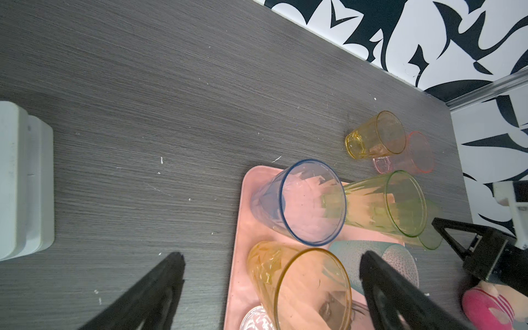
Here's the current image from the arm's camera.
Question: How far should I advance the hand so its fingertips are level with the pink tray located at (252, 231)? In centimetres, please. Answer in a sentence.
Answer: Along the gripper's pointing direction, the pink tray located at (252, 231) lies ahead of the fingertips by 15.4 centimetres.

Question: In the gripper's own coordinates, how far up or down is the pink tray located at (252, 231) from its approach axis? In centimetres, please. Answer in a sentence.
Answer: In the gripper's own frame, the vertical correction needed to align with the pink tray located at (252, 231) is 14.5 centimetres down.

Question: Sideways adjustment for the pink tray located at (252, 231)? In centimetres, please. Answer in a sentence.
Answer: I need to move sideways to line up with the pink tray located at (252, 231), and the move is 2.7 centimetres left.

